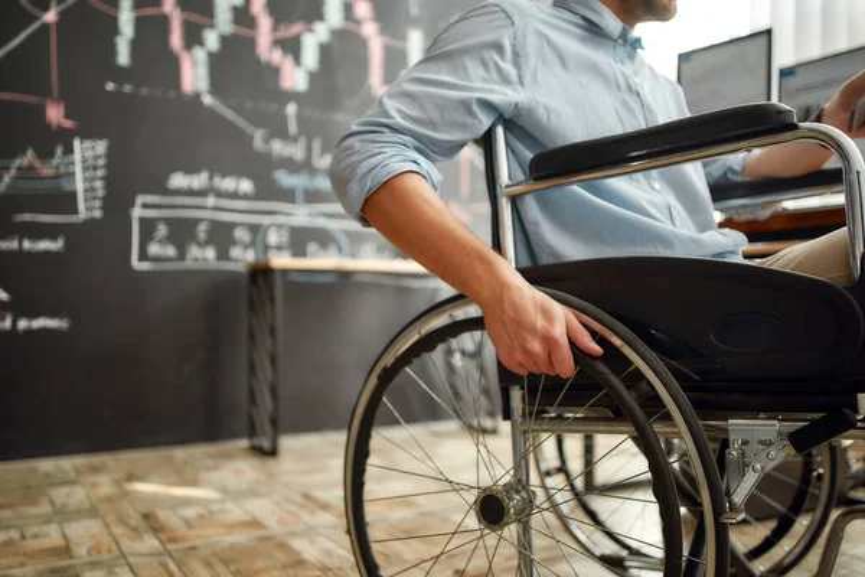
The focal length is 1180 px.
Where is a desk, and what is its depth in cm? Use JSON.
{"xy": [322, 336], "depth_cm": 427.5}
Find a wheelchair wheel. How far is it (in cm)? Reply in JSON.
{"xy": [751, 538], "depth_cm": 253.9}
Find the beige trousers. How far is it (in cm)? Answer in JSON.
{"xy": [818, 257], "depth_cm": 173.9}
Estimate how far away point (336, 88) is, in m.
4.33
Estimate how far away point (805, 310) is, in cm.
165.7
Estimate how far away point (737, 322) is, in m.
1.70
